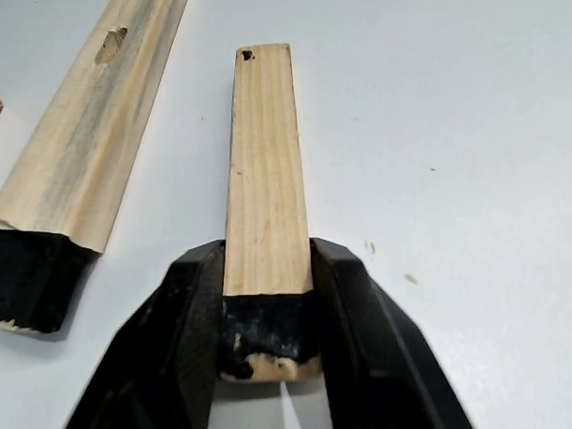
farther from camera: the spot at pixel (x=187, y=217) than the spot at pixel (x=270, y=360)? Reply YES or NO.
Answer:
YES
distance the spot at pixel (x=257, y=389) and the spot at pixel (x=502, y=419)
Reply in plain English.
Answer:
About 7.3 cm.
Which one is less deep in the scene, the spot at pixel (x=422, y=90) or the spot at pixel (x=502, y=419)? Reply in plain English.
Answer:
Pretty sure it's the spot at pixel (x=502, y=419).
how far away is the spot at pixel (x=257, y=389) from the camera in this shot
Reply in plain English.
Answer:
About 9.0 cm from the camera.
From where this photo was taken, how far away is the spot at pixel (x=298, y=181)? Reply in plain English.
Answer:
Around 10.6 cm.
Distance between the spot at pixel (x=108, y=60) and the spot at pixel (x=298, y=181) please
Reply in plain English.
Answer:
Roughly 12.1 cm in a straight line.
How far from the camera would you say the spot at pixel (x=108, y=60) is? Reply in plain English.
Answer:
Approximately 14.5 cm.
